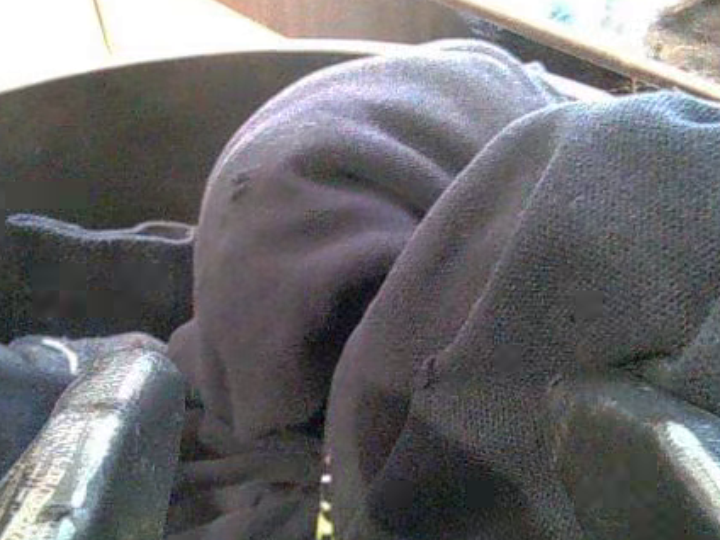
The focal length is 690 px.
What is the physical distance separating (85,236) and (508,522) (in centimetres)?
19.3

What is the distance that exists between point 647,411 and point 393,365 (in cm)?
5.9

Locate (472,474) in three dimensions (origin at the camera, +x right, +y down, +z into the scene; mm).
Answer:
(19, 34, 116)

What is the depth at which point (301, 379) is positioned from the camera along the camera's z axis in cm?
16.8

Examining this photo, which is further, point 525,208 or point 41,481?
point 525,208

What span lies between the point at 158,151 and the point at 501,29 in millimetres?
314

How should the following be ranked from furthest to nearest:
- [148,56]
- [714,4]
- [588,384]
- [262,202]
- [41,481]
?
[714,4], [148,56], [262,202], [588,384], [41,481]

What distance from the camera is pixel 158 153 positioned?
0.256m

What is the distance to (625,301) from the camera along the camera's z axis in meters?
0.101

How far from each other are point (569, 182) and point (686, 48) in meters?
0.371

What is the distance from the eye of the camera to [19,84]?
0.217 metres

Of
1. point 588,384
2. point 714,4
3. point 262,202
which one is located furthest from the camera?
point 714,4

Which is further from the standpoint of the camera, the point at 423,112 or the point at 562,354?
the point at 423,112

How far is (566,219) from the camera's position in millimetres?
107

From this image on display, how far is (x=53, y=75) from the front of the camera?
22.2 centimetres

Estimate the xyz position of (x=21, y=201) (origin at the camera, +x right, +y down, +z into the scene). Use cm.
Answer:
(-12.3, -2.5, 24.5)

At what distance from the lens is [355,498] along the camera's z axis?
0.477 ft

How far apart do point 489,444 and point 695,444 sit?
1.65 inches

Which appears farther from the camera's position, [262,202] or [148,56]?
[148,56]

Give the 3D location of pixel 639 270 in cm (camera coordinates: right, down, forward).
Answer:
(3.9, 0.0, 10.1)

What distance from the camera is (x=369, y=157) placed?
163 mm

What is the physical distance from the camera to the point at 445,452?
11.8 centimetres

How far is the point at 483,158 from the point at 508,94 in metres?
0.058
